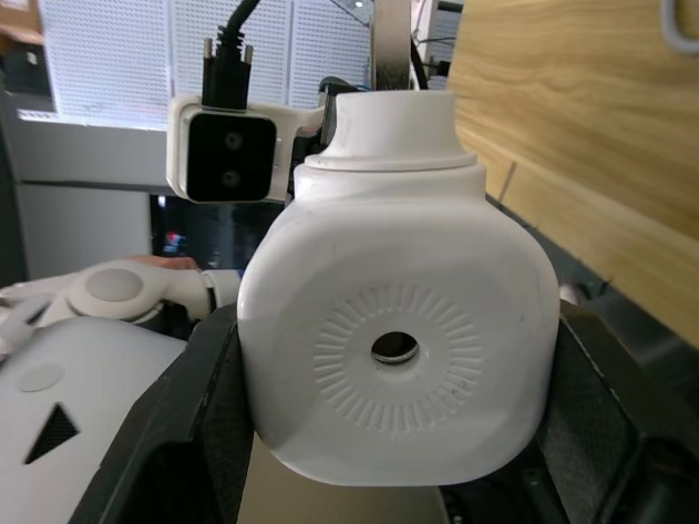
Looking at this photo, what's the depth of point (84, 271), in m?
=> 0.323m
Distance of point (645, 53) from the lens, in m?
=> 0.297m
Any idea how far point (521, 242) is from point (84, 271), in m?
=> 0.341m
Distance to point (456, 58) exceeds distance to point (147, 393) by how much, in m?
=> 0.563m
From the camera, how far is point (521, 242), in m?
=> 0.072m
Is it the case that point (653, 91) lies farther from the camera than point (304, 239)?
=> Yep
